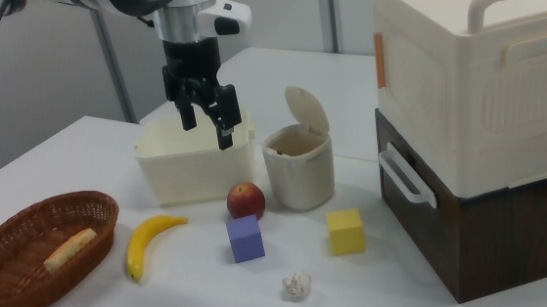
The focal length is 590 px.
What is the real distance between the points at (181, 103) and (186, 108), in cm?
2.5
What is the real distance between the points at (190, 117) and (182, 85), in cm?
8.3
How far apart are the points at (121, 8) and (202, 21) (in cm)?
11.8
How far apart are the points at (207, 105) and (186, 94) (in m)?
0.04
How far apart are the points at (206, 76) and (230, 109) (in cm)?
5.6
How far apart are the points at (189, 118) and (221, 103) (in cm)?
13.2
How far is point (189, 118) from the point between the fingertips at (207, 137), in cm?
4.7
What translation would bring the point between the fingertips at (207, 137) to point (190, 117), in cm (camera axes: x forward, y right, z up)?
1.6, -3.1, 3.2
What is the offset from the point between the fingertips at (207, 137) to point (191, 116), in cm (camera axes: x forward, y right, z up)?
1.7, -2.9, 3.4
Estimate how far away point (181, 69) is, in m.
0.81
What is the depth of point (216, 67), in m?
0.83
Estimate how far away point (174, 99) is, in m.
0.92
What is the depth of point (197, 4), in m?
0.76
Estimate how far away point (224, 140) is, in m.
0.87
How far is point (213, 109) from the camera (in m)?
0.85
